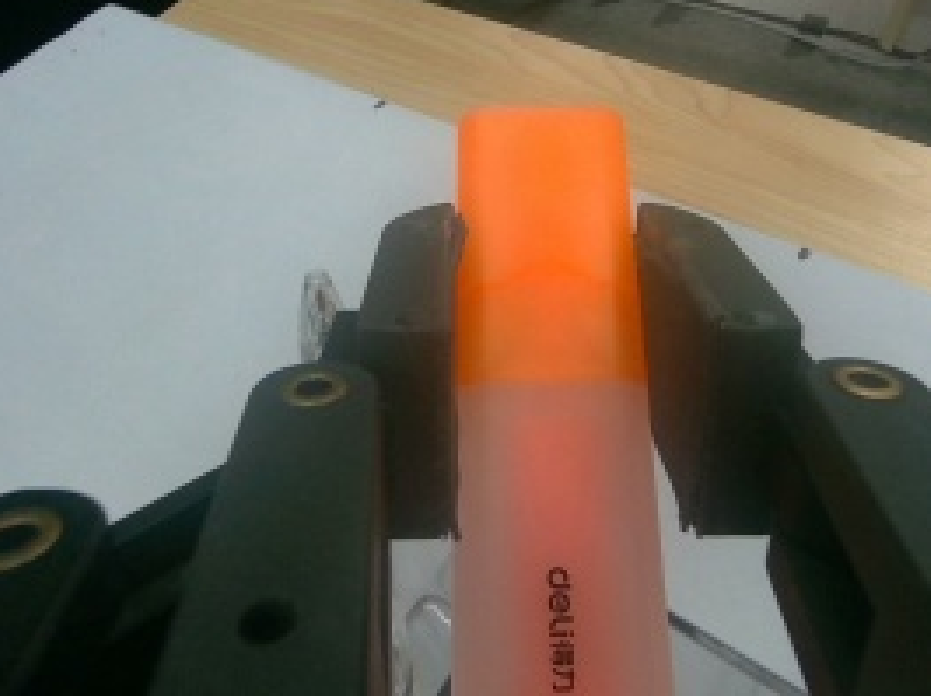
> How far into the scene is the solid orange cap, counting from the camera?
Approx. 9 cm.
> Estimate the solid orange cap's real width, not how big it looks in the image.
Approx. 2 cm.
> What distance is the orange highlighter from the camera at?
Approx. 7 cm.
